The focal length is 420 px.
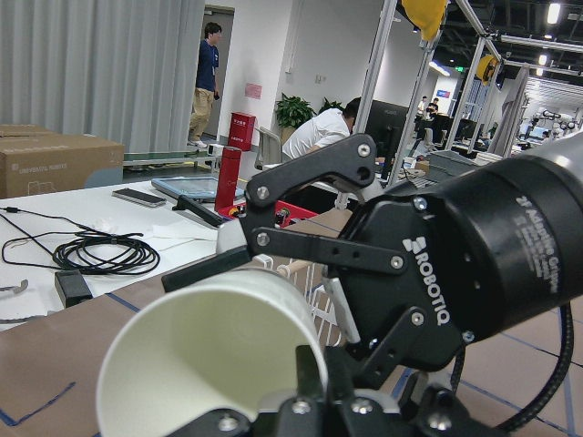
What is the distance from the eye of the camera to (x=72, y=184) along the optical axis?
2951mm

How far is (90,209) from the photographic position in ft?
4.077

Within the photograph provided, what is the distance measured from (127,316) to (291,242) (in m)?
0.579

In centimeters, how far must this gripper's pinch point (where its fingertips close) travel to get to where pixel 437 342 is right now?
5.9

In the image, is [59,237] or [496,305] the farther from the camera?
[59,237]

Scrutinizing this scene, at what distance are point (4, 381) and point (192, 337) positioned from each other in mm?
446

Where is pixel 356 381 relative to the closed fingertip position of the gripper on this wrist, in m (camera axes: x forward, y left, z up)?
(0.015, -0.014, -0.010)

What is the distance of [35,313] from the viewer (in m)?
0.747

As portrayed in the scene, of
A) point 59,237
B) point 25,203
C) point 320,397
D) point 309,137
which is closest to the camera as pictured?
point 320,397

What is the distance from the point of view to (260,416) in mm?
117

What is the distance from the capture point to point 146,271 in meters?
0.970

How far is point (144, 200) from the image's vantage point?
1.386 m

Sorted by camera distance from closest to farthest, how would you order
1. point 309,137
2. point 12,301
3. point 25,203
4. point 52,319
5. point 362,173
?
point 362,173 < point 52,319 < point 12,301 < point 25,203 < point 309,137

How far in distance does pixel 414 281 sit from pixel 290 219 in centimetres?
126.2

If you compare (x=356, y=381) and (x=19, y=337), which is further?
(x=19, y=337)

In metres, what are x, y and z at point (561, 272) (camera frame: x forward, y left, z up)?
(0.175, -0.111, -0.022)

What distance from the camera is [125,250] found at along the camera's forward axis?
40.85 inches

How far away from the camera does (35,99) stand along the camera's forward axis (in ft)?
11.064

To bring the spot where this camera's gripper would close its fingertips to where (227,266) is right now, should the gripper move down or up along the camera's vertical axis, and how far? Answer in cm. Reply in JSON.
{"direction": "up", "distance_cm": 3.9}

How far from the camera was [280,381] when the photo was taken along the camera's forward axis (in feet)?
0.663

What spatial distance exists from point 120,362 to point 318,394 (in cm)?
8.0

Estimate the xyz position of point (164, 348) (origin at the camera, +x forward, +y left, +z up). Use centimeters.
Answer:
(18.2, 5.6, -5.5)

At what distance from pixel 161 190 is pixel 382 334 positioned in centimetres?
143.4

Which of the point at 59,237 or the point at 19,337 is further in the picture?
the point at 59,237

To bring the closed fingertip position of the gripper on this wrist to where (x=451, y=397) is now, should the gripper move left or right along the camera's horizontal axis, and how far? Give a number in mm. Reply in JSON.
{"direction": "right", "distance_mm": 50}

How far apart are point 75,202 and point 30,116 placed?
2.660 meters

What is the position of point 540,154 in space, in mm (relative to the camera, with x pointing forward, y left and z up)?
(198, -116, 31)
